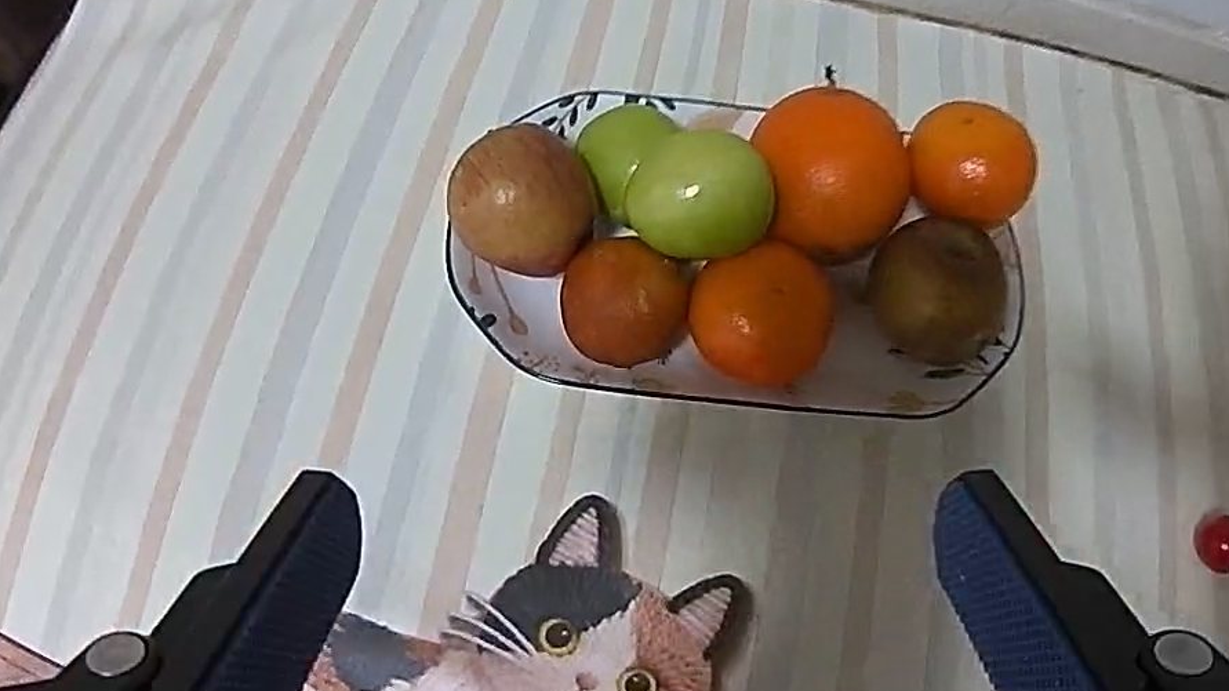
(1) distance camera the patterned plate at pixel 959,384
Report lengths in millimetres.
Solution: approximately 361 millimetres
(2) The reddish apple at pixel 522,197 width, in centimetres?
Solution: approximately 6.4 centimetres
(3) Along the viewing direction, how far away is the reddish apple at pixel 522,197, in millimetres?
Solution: approximately 340 millimetres
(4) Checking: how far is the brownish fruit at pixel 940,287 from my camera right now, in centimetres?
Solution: approximately 34.2 centimetres
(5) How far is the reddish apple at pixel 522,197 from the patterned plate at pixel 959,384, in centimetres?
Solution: approximately 21.0 centimetres
